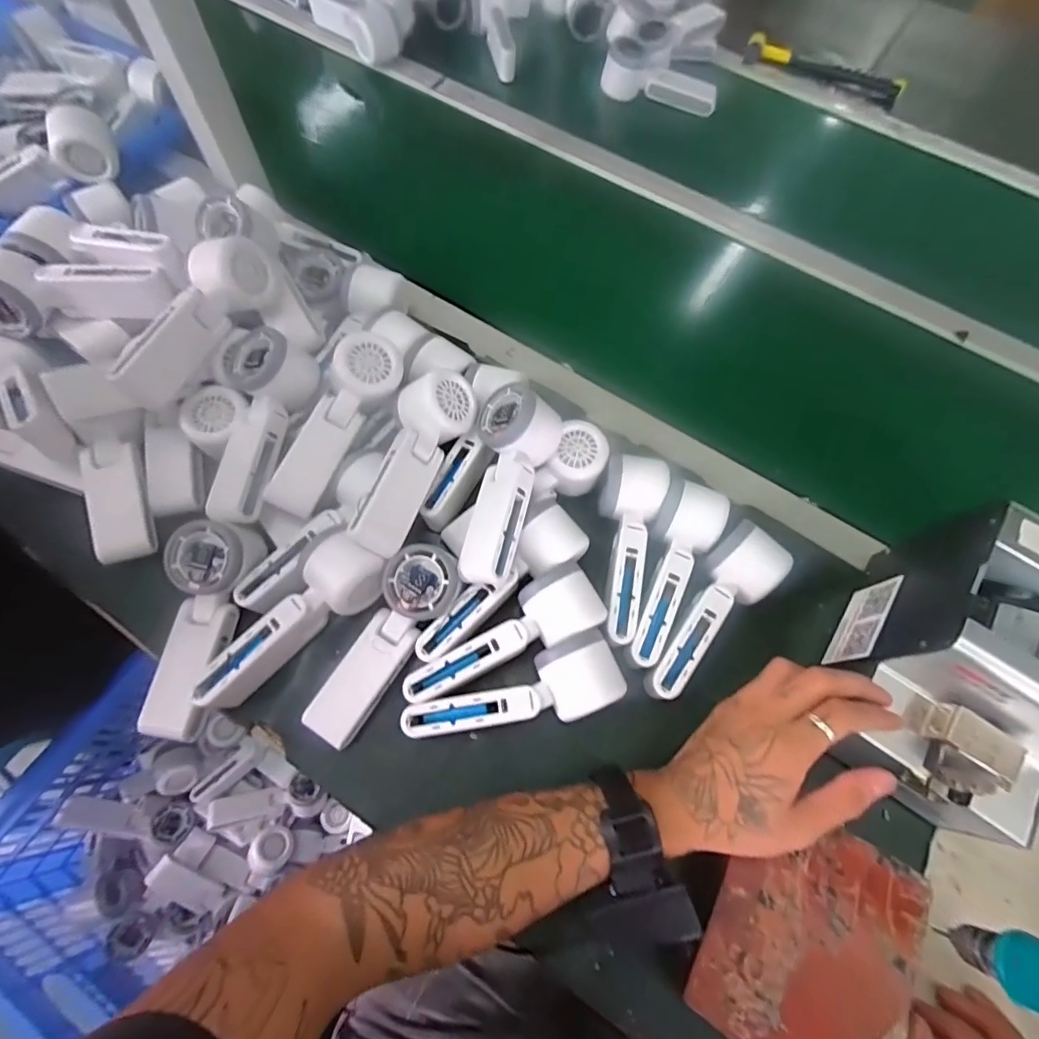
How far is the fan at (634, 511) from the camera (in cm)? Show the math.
Edge pixels: (657, 458), (614, 645)
Actual size parallel to the image plane ≈ 16.6 cm
Size in the image = √((657 − 614)² + (645 − 458)²) = 192 px
Focal length ≈ 520 px
Distance from the camera = focal length × actual size / size in the image = 520 × 16.6 / 192 = 45.0 cm
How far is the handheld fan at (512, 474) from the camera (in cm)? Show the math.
Edge pixels: (533, 390), (462, 581)
Actual size parallel to the image plane ≈ 16.8 cm
Size in the image = √((533 − 462)² + (581 − 390)²) = 204 px
Distance from the camera = focal length × actual size / size in the image = 520 × 16.8 / 204 = 42.8 cm
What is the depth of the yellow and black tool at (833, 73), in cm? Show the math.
Edge pixels: (747, 46), (898, 97)
Actual size parallel to the image plane ≈ 24.4 cm
Size in the image = √((898 − 747)² + (97 − 46)²) = 159 px
Distance from the camera = focal length × actual size / size in the image = 520 × 24.4 / 159 = 79.8 cm
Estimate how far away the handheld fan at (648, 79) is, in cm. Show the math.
Edge pixels: (603, 64), (716, 92)
Actual size parallel to the image plane ≈ 16.6 cm
Size in the image = √((716 − 603)² + (92 − 64)²) = 116 px
Distance from the camera = focal length × actual size / size in the image = 520 × 16.6 / 116 = 74.4 cm
